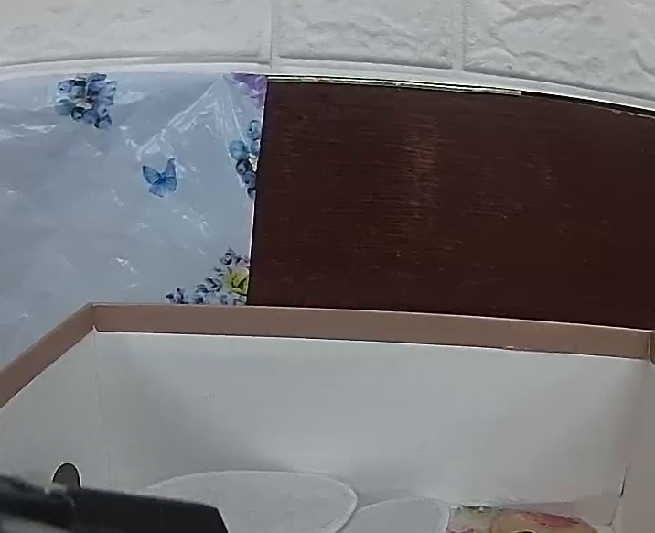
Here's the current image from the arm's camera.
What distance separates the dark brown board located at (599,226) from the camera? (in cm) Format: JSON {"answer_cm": 33.2}
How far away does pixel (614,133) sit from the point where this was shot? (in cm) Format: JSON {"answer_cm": 32.6}
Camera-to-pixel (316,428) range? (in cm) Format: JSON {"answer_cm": 34.7}
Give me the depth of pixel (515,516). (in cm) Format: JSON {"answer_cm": 32.7}
